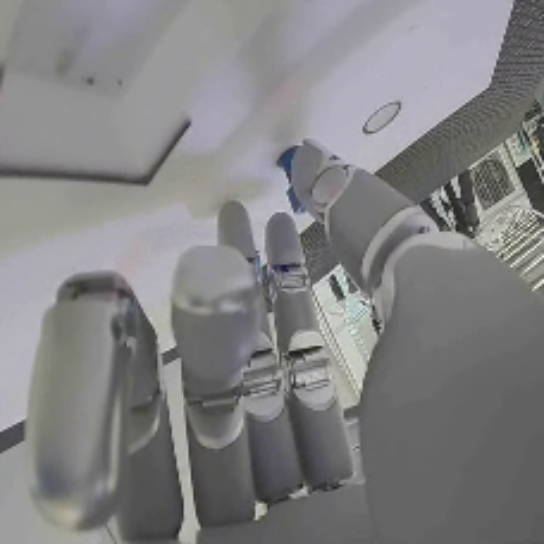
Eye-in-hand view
the point at (170, 189) depth - 112 millimeters
nearer the camera, the point at (540, 29) or the point at (518, 87) - The point at (540, 29)
straight-line distance the point at (168, 177) to the point at (518, 87) - 321 millimeters
the point at (526, 141) depth - 2741 millimeters
